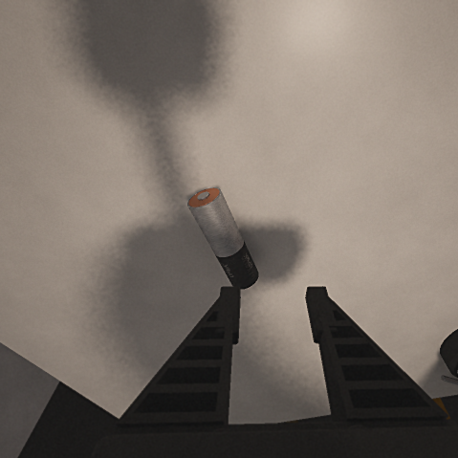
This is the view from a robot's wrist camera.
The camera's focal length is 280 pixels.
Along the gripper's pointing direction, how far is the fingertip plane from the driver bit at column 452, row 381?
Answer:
61 mm
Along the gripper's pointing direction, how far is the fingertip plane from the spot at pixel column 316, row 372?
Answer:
66 mm
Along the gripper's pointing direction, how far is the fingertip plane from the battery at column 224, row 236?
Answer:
45 mm
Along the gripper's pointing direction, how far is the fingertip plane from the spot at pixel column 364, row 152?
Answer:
65 mm
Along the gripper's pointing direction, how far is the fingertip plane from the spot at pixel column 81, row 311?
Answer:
65 mm
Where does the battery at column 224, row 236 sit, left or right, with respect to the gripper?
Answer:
left
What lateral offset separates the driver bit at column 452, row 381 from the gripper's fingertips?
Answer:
213 mm right
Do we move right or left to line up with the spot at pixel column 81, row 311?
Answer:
left
